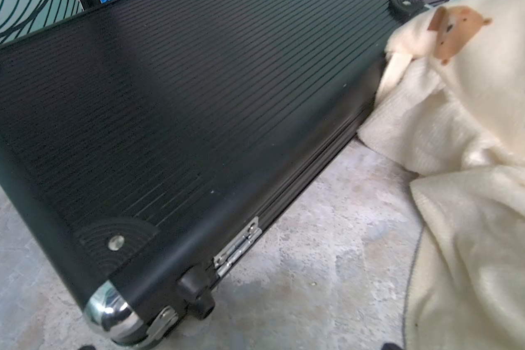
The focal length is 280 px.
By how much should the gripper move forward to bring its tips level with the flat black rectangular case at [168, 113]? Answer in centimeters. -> 9.3 centimeters
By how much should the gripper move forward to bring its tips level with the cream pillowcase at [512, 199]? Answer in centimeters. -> 5.1 centimeters
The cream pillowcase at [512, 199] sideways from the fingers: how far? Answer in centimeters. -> 12.7 centimeters right
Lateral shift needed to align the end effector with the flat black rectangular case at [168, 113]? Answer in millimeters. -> 39 millimeters left
